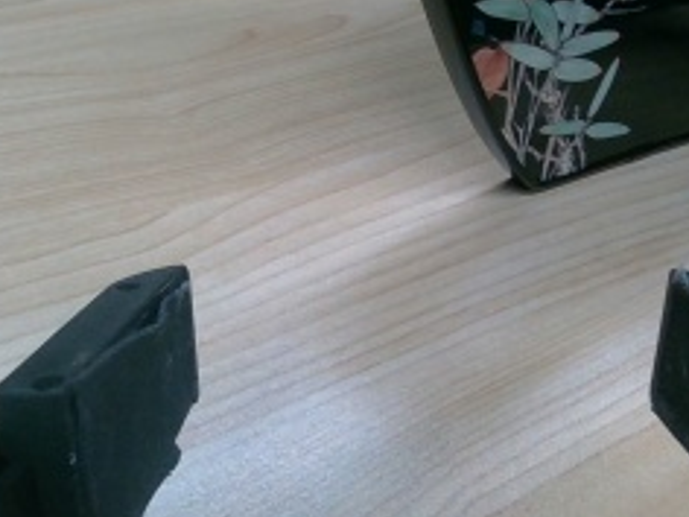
Q: Camera distance of the surface at (21, 427)?
A: 64 millimetres.
Q: Which is at a greater distance from the camera, the tray near (681, 51) or the surface at (351, 51)?
A: The surface at (351, 51).
Q: How much distance lies between the tray near (681, 51) and the surface at (150, 442), point to point?
A: 200 millimetres.
Q: So how far away from us is the surface at (16, 410) in this picture?
A: 64 millimetres.
Q: When you look at this photo, can you tell me which of the two, the surface at (226, 112) or the surface at (538, 337), is positioned farther away from the camera that took it?
A: The surface at (226, 112).
Q: For this image, determine the depth of the surface at (217, 360).
A: 157 millimetres.
Q: Work out how far the surface at (150, 442) is from the camera's viewpoint.
A: 81 millimetres.
Q: Not the pixel distance, the real one: how far is the surface at (21, 427) from the surface at (217, 360)?
A: 93 millimetres.
